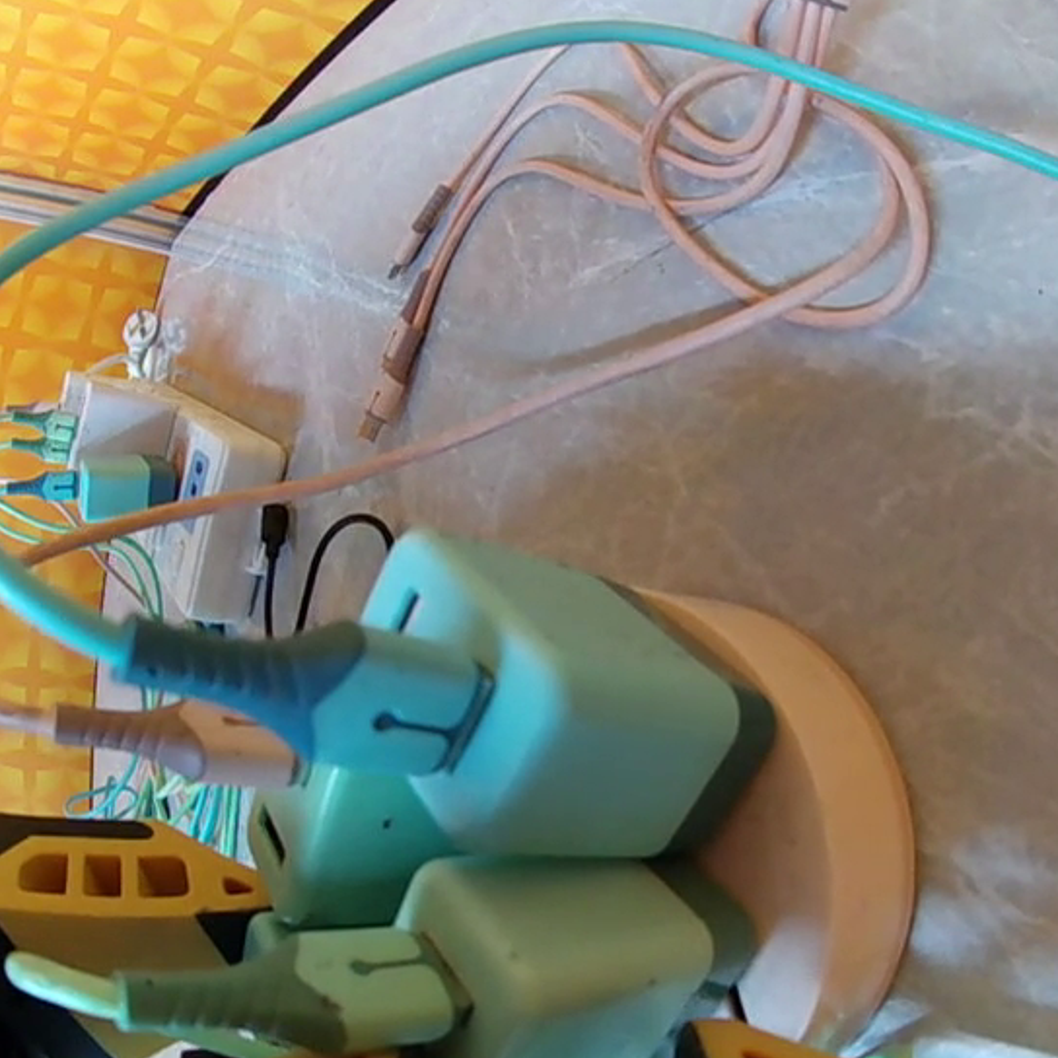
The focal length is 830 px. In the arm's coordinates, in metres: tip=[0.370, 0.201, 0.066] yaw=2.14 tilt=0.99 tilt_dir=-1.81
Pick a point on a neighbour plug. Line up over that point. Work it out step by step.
Neighbour plug: at (584, 977)
Where the gripper would land: (568, 1026)
Error right in the image ≈ 0.007 m
Error up in the image ≈ 0.010 m
Image right, in the arm's axes = (cos(yaw), sin(yaw)) = (cos(2.14), sin(2.14)) = (-0.539, 0.842)
Image up, in the arm's axes = (-sin(yaw), cos(yaw)) = (-0.842, -0.539)
Move = error right * image right + error up * image up = 0.007 * (-0.539, 0.842) + 0.010 * (-0.842, -0.539) = (-0.012, 0.001) m
New position = tip + move = (0.370, 0.201) + (-0.012, 0.001) = (0.358, 0.202) m
Distance to move = sqrt((-0.012)^2 + 0.001^2) = 0.012 m
Lined up before moving (within 0.02 m)? 0.012 < 0.02, so yes
